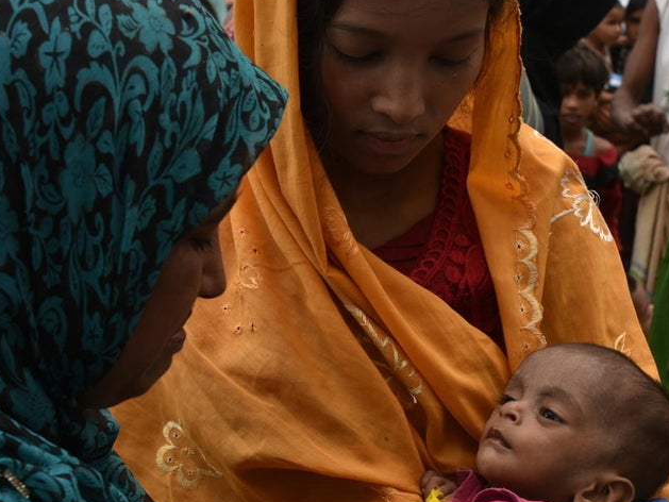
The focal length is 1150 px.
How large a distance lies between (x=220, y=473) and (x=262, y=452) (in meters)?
0.15

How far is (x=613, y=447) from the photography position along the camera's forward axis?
2.06 m

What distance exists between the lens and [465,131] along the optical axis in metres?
2.29

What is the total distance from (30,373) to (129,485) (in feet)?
0.98

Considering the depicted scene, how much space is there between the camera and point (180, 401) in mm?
2026

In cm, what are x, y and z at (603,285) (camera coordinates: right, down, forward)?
(53, 7, 223)

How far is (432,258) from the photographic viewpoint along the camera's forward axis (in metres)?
2.13

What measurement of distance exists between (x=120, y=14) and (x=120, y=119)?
0.38 ft

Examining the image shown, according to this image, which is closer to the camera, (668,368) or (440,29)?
(440,29)

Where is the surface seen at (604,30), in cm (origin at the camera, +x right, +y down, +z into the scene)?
(180, -147, 764)

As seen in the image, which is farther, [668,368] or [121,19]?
[668,368]

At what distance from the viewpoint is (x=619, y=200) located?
4.95m

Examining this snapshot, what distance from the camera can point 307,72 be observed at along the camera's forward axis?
6.79ft

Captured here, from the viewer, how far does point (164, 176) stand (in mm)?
1285

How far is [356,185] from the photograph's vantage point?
2.18 metres

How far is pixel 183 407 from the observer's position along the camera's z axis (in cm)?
201

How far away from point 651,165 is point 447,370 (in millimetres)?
3852

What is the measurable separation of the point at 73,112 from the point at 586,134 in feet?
13.4

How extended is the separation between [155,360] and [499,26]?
1.08 m

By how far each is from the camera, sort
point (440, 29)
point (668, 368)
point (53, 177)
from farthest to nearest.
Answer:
1. point (668, 368)
2. point (440, 29)
3. point (53, 177)

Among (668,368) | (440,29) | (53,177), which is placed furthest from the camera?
(668,368)

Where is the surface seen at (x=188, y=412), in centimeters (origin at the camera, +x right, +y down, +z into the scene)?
(-25, 28, 200)
